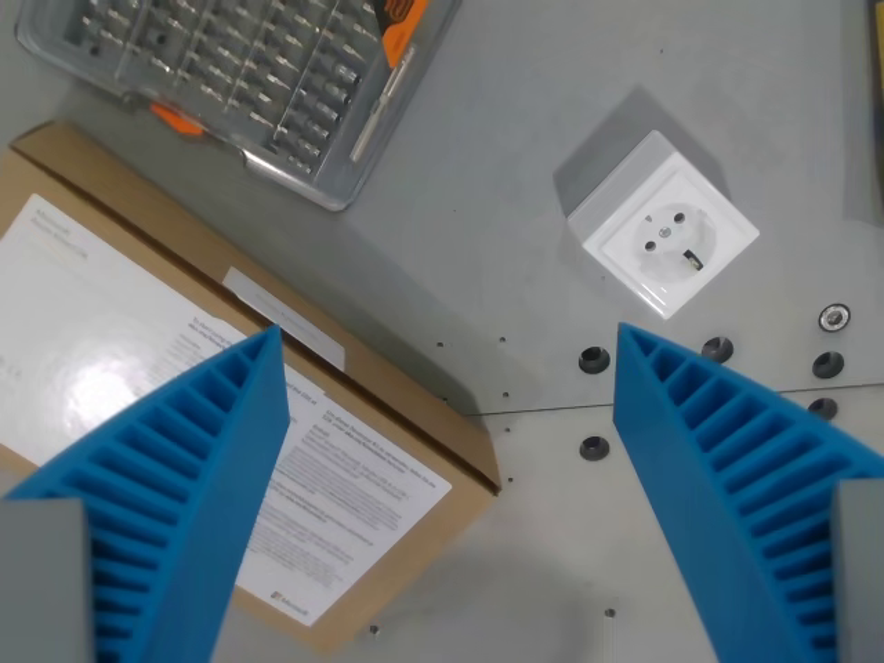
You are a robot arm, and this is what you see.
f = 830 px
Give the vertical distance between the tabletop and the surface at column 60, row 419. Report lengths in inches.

about 2.3 inches

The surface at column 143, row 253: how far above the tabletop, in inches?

about 2.3 inches

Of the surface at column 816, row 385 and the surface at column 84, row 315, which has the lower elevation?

the surface at column 816, row 385

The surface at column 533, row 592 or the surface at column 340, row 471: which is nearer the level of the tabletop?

the surface at column 533, row 592

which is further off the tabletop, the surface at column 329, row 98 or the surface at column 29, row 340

the surface at column 29, row 340

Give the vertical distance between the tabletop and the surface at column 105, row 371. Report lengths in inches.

about 2.3 inches

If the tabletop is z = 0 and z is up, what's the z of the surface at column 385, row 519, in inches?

about 2.3 inches

